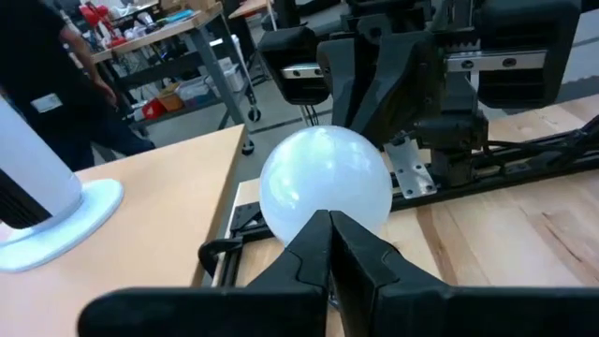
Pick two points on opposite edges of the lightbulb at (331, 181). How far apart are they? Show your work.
Actual size ~ 6.3 cm
Opposite edges: (259, 191), (389, 174)
Apparent size = sqrt((389 - 259)**2 + (191 - 174)**2) = 131 px
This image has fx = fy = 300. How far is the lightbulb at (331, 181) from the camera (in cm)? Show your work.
Depth = focal length * actual size / apparent size = 300 * 6.3 / 131 = 14.4 cm
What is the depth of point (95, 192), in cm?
79.1
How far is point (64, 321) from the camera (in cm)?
49.4
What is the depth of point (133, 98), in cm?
277.3
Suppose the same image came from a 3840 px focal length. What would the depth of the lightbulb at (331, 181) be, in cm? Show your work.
Depth = focal length * actual size / apparent size = 3840 * 6.3 / 131 = 184.7 cm
